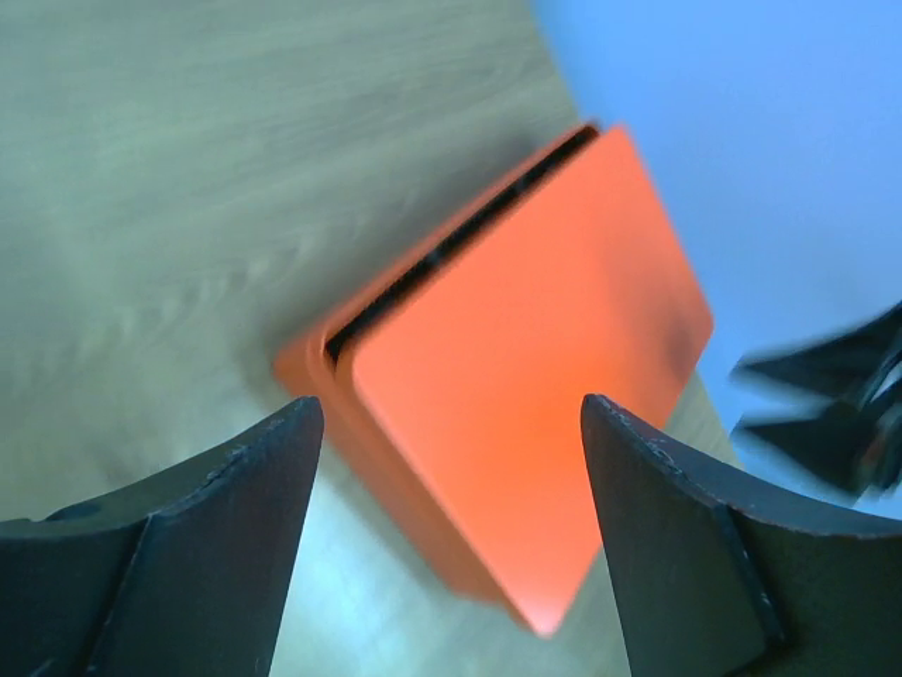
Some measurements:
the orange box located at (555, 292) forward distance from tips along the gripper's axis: 172 millimetres
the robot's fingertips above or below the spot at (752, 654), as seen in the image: Above
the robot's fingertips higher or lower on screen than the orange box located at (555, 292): Lower
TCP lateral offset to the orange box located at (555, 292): Right: 68 millimetres
